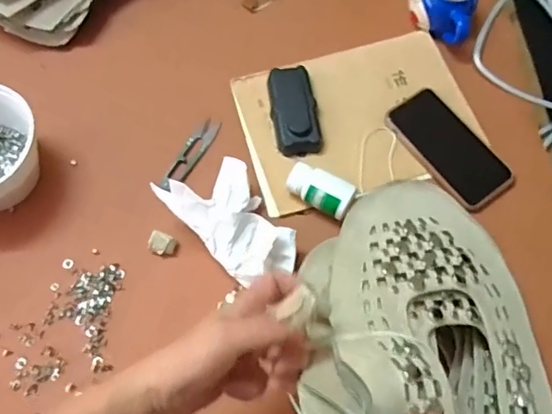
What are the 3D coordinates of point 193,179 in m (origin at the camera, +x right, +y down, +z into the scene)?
(-0.090, -0.030, 0.576)

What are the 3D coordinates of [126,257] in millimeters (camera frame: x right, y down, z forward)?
(-151, 51, 540)

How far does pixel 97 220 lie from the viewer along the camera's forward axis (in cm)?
55.1

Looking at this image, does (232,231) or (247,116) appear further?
(247,116)

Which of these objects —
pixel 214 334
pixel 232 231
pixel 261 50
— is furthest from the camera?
pixel 261 50

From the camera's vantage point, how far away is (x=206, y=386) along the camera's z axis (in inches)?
13.87

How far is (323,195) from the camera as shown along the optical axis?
539 mm

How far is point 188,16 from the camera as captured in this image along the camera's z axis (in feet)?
2.180

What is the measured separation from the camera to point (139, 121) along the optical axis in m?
0.600

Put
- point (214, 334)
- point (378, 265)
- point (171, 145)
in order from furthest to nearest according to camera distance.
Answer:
point (171, 145), point (378, 265), point (214, 334)

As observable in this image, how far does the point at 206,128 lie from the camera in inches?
23.89

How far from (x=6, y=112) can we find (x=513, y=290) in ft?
1.746

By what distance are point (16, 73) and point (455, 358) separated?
1.823 feet

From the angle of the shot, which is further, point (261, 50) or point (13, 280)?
point (261, 50)

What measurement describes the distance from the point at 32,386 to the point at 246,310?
0.257 metres

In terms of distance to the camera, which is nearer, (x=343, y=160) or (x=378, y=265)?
(x=378, y=265)

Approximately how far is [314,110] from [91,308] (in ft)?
1.040

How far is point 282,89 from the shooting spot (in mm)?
609

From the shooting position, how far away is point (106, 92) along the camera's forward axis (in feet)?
2.018

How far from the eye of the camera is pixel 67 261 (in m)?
0.537

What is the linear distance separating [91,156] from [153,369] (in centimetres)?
30.7

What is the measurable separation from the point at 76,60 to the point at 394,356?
502mm

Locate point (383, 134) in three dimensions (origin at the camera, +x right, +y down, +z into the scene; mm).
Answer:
(122, -82, 604)
